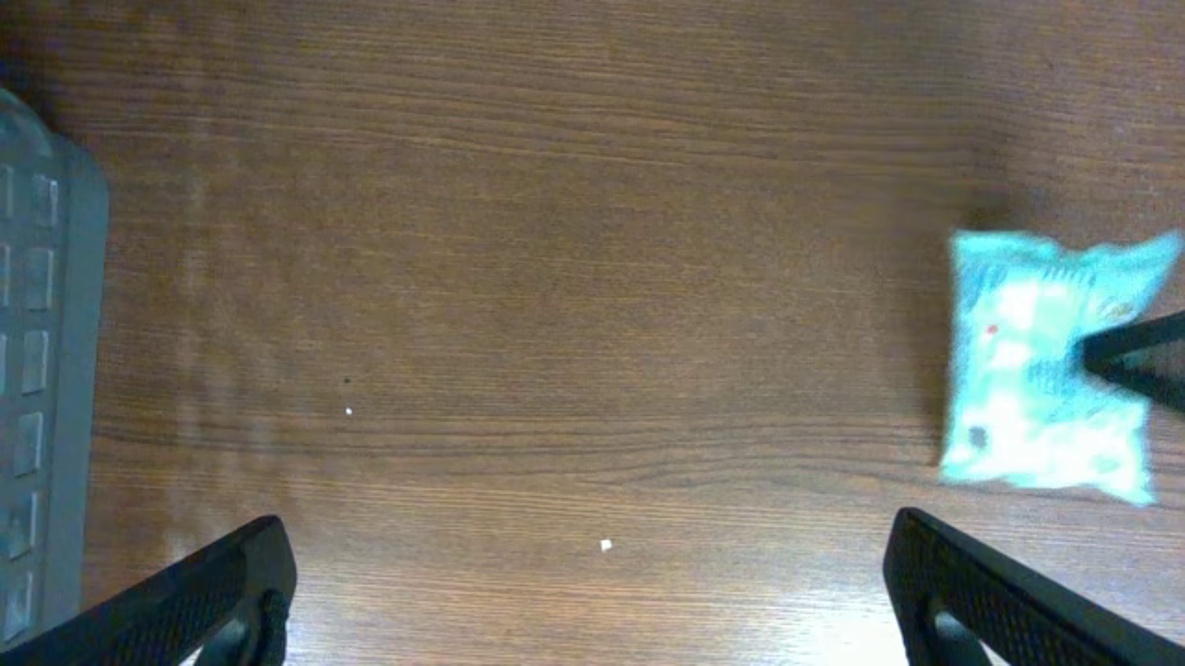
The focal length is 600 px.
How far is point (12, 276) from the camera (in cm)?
25.4
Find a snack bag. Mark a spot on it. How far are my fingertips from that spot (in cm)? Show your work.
Where the fingertips would meet: pixel (589, 547), depth ~ 9.5 cm
Snack bag: pixel (1043, 424), depth ~ 30.8 cm
Forward = object depth - fingertip depth = 30.8 - 9.5 = 21.3 cm
Right of the fingertips ~ 23.3 cm
Down from the fingertips ~ 1.3 cm
Total distance = sqrt(forward**2 + right**2 + down**2) = sqrt(21.3**2 + 23.3**2 + 1.3**2) = 31.6 cm
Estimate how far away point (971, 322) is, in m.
0.312
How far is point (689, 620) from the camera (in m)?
0.323
